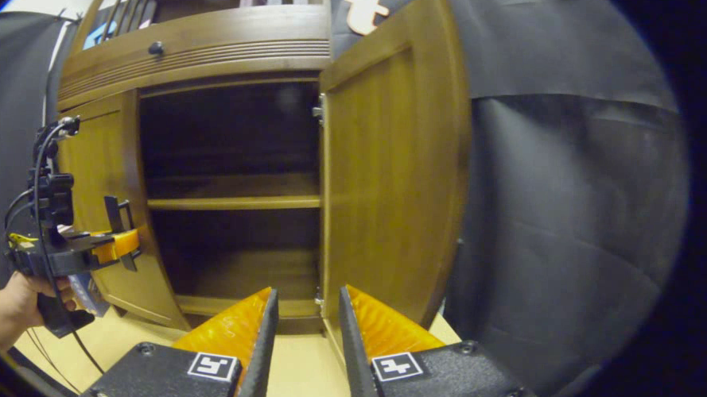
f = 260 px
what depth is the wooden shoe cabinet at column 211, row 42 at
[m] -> 0.266 m
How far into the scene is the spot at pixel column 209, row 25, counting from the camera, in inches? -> 10.1 in
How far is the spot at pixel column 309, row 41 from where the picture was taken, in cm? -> 29.8 cm
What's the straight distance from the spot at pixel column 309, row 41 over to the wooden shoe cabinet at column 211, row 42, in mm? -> 149 mm
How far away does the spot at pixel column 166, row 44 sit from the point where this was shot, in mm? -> 247 mm
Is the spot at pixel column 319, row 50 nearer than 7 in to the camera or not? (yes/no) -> no
